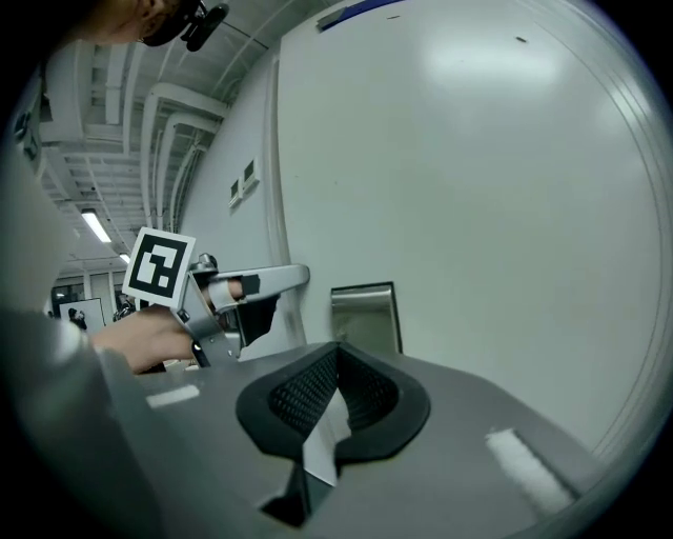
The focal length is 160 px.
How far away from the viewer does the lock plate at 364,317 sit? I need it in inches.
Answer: 6.4 in
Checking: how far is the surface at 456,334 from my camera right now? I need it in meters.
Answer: 0.125 m
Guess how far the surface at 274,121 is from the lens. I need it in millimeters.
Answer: 319 mm
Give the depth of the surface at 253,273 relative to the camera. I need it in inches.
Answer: 6.0 in
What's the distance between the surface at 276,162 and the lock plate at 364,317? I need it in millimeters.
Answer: 372 mm
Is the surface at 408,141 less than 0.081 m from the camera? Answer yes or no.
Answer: No
